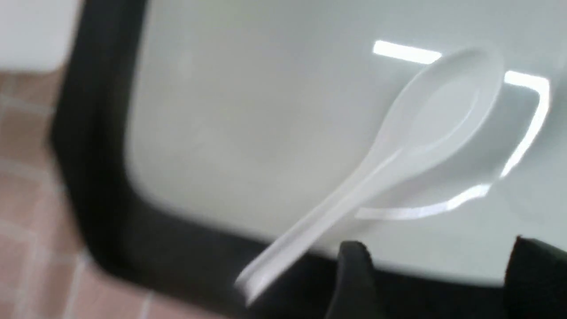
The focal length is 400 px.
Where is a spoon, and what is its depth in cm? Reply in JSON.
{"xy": [444, 103], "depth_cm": 21.7}
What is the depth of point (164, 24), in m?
0.239
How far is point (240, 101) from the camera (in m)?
0.238
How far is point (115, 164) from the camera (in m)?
0.245
